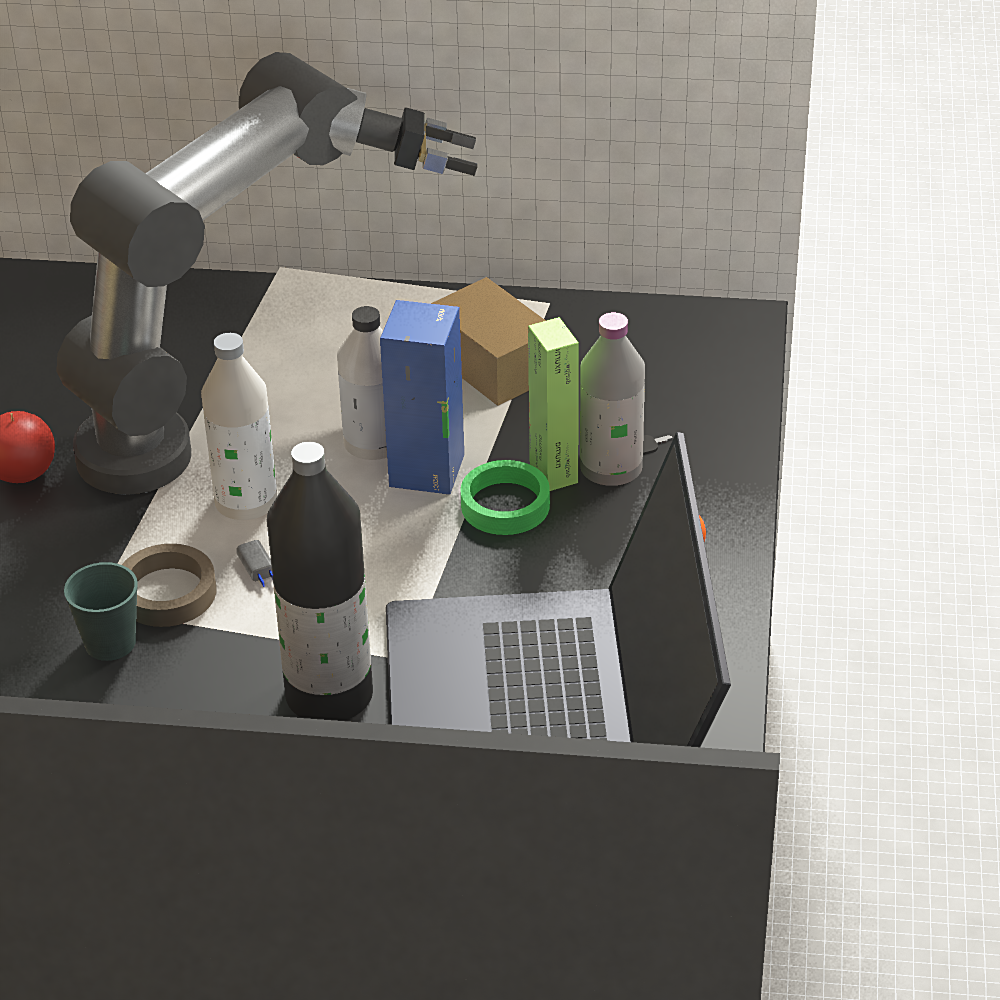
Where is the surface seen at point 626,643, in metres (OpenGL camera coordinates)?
(0.126, -0.143, -2.457)

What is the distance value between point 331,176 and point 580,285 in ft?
1.12

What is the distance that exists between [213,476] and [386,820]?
57.4 centimetres

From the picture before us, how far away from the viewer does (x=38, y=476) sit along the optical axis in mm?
2704

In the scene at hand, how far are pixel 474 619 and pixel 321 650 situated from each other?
0.705 ft

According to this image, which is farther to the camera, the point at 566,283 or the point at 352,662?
the point at 566,283

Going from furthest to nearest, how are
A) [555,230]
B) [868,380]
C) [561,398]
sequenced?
[868,380]
[555,230]
[561,398]

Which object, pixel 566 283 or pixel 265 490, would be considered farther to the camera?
pixel 566 283

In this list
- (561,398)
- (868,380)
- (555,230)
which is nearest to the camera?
(561,398)

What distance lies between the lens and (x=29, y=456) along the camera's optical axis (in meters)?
2.67

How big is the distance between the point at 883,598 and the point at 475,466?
103.0 centimetres

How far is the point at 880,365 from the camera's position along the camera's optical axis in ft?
13.03

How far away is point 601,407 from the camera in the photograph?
2629 millimetres

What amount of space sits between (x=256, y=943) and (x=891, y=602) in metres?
1.47

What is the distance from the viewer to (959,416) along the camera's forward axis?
12.697 feet

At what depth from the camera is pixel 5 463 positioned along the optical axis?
2.67 metres

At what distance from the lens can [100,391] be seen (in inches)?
103.01

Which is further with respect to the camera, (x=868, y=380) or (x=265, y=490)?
(x=868, y=380)

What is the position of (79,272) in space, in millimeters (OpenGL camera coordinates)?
(-515, 279, -3021)

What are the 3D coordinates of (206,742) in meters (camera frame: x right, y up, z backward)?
(-0.259, -0.214, -2.171)

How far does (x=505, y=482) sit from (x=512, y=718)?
1.222ft

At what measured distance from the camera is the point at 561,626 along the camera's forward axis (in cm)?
251.1

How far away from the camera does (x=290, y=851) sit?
2.25 meters
